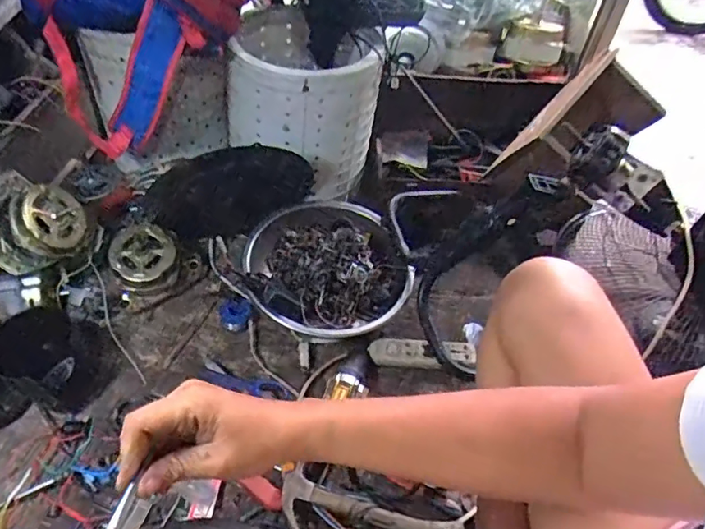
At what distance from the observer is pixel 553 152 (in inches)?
35.26

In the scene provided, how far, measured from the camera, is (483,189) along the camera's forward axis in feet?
3.551

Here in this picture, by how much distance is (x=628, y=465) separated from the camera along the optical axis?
0.358m

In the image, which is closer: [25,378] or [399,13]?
[25,378]

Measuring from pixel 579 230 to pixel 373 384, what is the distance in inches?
20.59

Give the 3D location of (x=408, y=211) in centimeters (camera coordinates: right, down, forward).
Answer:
(11.2, -10.7, 111.3)

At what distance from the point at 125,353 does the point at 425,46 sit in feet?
2.842

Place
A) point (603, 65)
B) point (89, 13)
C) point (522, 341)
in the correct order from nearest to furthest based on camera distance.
point (522, 341) → point (89, 13) → point (603, 65)

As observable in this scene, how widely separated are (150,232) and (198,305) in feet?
0.500

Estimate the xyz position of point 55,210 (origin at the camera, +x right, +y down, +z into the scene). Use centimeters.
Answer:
(-46.8, -8.5, 83.5)

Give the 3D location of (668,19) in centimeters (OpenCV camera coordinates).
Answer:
(136.2, -105.8, 242.4)

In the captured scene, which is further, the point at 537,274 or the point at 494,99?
the point at 494,99

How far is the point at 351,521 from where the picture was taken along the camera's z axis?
2.340 ft

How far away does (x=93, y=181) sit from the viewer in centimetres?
101.7

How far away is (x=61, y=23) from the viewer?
0.871 metres

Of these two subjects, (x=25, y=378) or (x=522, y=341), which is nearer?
(x=522, y=341)

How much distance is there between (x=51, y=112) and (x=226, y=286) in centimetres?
43.4

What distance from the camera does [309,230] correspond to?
1044 millimetres

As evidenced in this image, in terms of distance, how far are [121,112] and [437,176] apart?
0.622 metres

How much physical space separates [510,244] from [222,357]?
61.9 centimetres

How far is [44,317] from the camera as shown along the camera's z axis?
82.5 centimetres

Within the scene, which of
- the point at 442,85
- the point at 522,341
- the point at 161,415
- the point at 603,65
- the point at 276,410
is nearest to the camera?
the point at 161,415

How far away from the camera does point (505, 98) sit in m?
1.169
